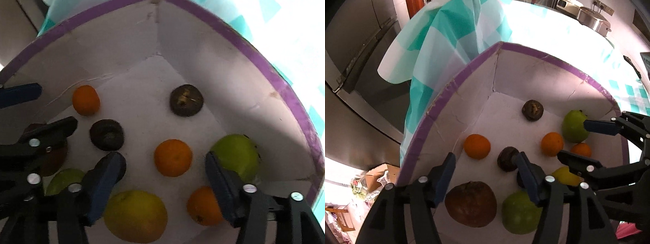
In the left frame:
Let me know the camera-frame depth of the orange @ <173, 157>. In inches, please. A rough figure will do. 7 in
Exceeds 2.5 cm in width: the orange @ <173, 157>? yes
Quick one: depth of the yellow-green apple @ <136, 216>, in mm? 129 mm
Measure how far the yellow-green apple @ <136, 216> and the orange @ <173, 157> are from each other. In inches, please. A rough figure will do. 3 in
